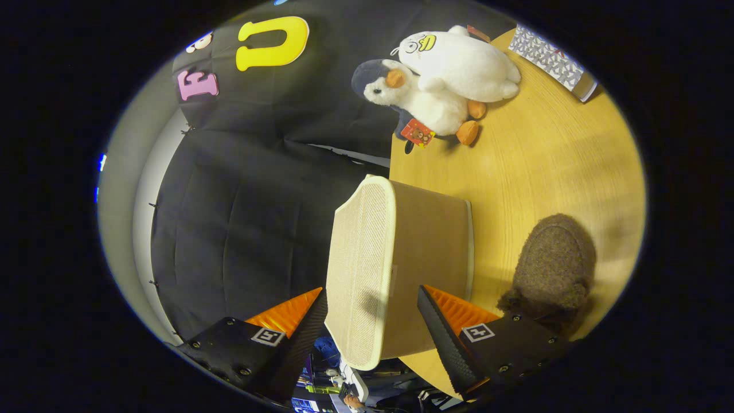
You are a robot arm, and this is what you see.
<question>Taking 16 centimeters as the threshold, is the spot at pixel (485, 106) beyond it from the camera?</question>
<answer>yes</answer>
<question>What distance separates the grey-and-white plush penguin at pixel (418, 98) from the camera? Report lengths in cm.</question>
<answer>23.9 centimeters</answer>
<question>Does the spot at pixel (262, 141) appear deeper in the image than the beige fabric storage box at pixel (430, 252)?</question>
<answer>yes</answer>
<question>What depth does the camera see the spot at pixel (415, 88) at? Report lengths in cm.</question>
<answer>22.3 centimeters</answer>
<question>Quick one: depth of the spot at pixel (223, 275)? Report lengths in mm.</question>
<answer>709 millimeters</answer>
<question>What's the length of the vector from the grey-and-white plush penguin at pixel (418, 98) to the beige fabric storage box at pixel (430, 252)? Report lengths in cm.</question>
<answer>26.3 centimeters</answer>
